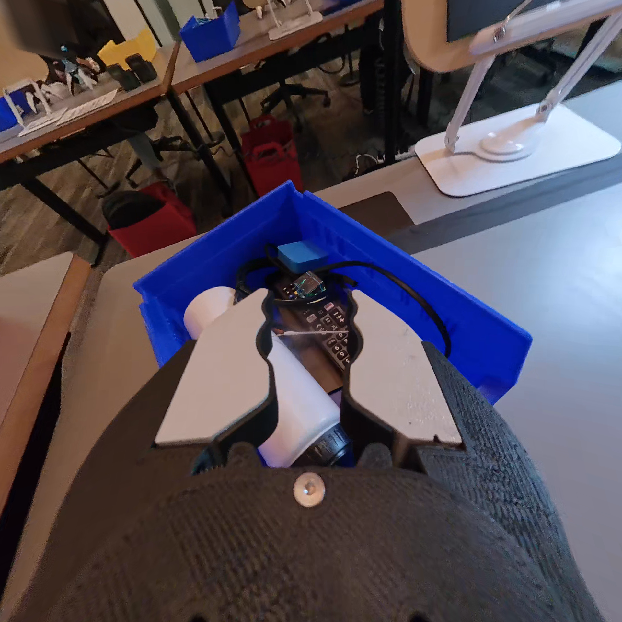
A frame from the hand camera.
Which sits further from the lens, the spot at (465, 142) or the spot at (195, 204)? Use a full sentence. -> Comparing how far the spot at (195, 204) and the spot at (465, 142) are from the camera, the farther is the spot at (195, 204).
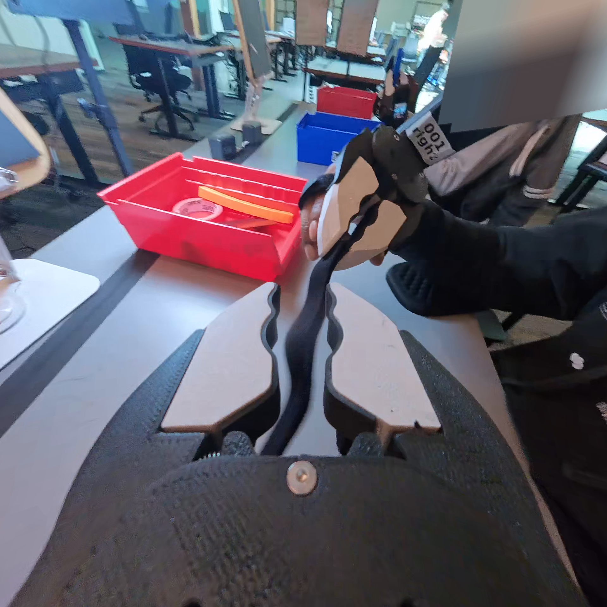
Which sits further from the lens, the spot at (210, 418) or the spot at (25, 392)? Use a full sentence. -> Comparing how far the spot at (25, 392) and the spot at (210, 418) are from the camera, the farther is the spot at (25, 392).
